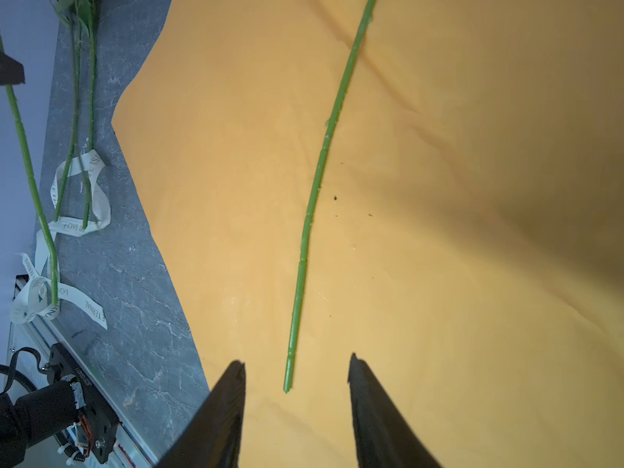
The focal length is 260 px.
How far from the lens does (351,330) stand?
0.199m

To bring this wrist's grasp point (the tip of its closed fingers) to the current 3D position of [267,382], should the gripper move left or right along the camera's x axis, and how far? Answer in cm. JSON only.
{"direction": "left", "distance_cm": 3.3}

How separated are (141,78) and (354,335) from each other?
1.209ft

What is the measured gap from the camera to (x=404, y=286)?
0.182 meters

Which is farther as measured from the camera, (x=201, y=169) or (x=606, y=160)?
(x=201, y=169)

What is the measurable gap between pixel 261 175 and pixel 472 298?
7.02 inches

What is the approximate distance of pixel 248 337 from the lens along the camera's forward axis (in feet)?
0.798

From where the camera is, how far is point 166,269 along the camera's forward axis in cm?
29.6

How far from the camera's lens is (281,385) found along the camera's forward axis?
228 millimetres

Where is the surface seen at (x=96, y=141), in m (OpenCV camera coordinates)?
(-0.318, -0.127, 0.364)

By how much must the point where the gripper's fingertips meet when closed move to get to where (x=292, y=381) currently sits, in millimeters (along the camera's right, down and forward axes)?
(-10, 68, 127)

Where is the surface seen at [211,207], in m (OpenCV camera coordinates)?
(-0.102, -0.025, 0.260)

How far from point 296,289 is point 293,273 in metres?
0.013

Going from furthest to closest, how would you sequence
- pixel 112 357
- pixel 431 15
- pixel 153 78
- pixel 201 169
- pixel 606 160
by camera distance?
pixel 112 357 → pixel 153 78 → pixel 201 169 → pixel 431 15 → pixel 606 160

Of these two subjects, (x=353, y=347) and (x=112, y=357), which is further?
(x=112, y=357)

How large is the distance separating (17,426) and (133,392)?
0.142 metres

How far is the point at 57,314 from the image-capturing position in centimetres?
42.5

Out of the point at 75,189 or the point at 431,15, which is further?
the point at 75,189

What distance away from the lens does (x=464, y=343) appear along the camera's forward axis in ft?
0.552

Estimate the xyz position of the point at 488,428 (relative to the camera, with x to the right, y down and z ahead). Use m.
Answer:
(0.103, 0.107, 0.165)

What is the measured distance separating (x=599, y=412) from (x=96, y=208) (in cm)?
52.0

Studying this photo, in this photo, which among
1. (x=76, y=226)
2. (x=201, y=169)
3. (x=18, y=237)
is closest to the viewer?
(x=201, y=169)

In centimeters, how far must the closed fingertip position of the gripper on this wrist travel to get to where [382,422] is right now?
3.8

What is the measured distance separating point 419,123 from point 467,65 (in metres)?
0.039

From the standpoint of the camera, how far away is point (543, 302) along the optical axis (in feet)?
0.497

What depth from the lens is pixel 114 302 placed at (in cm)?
34.8

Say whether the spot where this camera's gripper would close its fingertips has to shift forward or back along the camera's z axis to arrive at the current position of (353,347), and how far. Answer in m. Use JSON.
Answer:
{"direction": "forward", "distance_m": 0.103}
